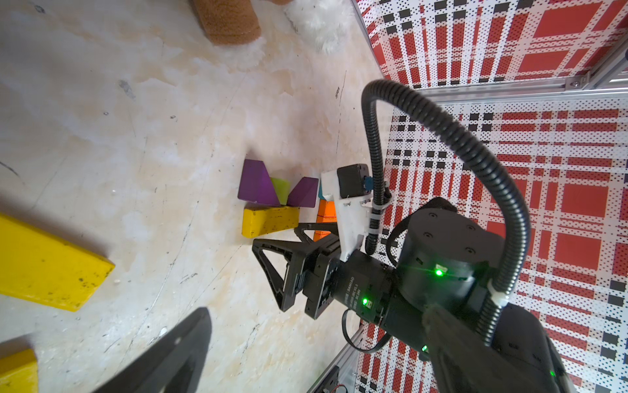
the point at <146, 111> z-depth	16.1 cm
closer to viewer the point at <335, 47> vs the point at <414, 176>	The point at <335, 47>
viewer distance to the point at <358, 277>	22.3 cm
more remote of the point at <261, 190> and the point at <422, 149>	The point at <422, 149>
